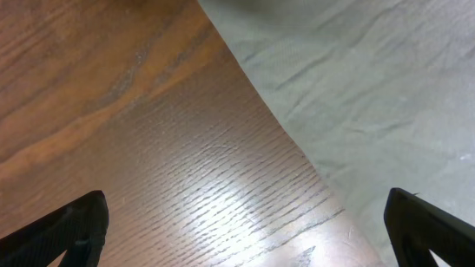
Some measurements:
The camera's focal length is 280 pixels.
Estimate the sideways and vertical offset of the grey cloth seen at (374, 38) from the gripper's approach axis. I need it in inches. 3.5 in right, 1.4 in up
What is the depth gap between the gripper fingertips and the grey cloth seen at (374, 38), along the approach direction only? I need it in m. 0.123 m
